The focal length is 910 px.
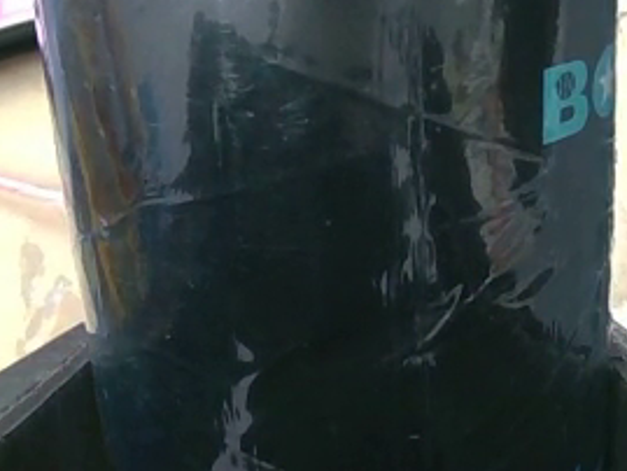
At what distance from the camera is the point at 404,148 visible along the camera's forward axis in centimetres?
8.2

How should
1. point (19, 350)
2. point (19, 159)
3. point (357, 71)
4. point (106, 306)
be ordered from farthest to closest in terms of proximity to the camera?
1. point (19, 159)
2. point (19, 350)
3. point (106, 306)
4. point (357, 71)

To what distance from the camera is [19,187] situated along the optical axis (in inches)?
18.12

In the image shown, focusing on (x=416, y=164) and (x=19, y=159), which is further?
(x=19, y=159)

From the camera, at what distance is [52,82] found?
9.5 cm

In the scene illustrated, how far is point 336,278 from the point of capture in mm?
86

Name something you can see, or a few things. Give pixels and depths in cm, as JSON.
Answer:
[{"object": "long black tube", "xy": [329, 78], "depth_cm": 7.9}]

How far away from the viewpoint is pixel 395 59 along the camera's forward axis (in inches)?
3.13

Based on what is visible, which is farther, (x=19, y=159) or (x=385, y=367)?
(x=19, y=159)

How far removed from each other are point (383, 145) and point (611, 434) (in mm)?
58

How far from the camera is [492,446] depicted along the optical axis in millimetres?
95

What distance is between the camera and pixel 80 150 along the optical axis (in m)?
0.094

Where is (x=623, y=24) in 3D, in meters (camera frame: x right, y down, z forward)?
(0.140, -0.096, 0.395)

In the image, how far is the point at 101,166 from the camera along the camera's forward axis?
0.299 feet

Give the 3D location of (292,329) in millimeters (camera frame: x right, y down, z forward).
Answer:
(-2, 9, 88)

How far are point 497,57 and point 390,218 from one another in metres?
0.018

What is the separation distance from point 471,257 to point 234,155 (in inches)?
0.97
